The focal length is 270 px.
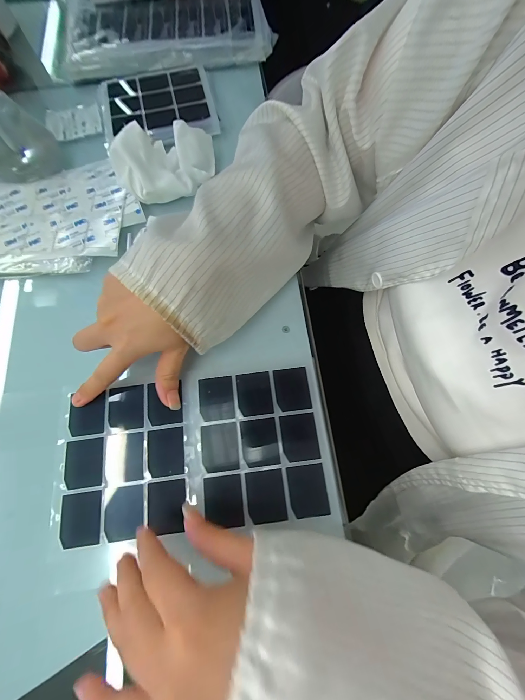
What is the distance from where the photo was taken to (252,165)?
0.229 metres

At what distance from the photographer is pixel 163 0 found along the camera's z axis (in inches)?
16.20

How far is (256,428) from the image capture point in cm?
24.4

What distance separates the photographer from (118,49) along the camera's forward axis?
379mm

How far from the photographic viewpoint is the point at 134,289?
0.648 ft

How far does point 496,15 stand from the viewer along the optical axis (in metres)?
0.152

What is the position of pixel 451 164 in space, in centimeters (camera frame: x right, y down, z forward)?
(13.9, -13.7, 19.8)

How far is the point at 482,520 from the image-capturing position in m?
0.243

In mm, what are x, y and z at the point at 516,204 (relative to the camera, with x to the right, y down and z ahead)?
(149, -85, 157)

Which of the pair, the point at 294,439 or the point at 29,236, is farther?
the point at 29,236

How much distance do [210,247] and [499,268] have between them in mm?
208

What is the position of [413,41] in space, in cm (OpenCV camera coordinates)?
(10.0, -20.5, 17.8)

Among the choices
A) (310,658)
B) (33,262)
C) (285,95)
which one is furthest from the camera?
(285,95)

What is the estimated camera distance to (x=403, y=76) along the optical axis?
192 mm

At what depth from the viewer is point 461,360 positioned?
0.696ft

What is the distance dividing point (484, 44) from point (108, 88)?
472 mm

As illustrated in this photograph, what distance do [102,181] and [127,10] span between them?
0.337 meters

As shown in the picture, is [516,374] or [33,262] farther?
[33,262]

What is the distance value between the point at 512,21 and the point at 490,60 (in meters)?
0.016

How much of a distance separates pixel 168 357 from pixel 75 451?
11.9 centimetres

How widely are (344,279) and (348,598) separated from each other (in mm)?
307

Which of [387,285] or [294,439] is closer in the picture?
[294,439]

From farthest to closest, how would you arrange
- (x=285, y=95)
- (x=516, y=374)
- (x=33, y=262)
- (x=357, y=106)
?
(x=285, y=95), (x=33, y=262), (x=357, y=106), (x=516, y=374)
